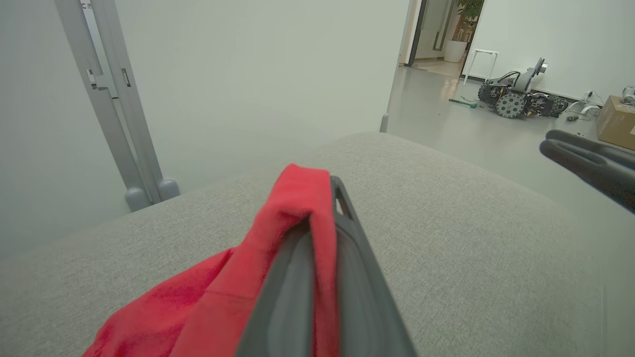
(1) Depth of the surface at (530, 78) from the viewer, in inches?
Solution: 100.8 in.
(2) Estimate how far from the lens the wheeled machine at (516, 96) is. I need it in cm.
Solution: 256.5 cm.
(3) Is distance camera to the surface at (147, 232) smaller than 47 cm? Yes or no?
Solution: Yes.
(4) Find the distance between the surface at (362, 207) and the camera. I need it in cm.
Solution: 34.2 cm.
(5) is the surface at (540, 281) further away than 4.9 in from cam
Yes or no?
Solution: Yes.
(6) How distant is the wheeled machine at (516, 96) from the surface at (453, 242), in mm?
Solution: 3143 mm.
